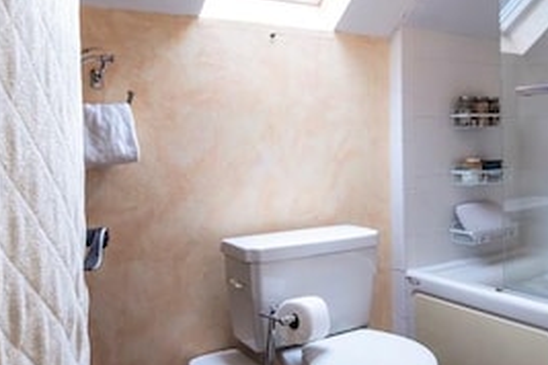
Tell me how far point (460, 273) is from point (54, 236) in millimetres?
1964

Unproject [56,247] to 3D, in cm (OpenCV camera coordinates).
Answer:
(-28, 8, 75)

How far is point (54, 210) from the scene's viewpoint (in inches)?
29.2

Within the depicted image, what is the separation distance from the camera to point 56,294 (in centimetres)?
74

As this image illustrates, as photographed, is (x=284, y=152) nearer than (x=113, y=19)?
No

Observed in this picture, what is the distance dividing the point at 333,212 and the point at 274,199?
0.29m

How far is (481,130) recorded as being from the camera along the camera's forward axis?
8.28 ft

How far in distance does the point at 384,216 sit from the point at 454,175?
1.40 feet

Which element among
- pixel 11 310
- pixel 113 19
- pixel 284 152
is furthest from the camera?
pixel 284 152

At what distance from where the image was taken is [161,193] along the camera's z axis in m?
1.88

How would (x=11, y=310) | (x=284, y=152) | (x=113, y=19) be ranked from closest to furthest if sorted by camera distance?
(x=11, y=310)
(x=113, y=19)
(x=284, y=152)

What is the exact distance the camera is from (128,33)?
1791 mm

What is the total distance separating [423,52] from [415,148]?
445 millimetres

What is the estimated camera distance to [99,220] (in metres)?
1.81

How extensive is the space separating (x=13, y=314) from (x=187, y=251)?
1.31m

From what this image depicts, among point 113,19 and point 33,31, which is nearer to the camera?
point 33,31

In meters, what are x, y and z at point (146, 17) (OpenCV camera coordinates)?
(-0.41, -0.56, 1.81)

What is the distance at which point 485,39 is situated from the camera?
2465mm

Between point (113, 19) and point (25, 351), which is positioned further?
point (113, 19)

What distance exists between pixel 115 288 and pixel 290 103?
3.00ft

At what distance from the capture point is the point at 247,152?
202 centimetres

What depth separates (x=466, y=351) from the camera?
206 centimetres

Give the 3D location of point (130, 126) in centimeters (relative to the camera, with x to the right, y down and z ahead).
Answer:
(-43, -18, 168)
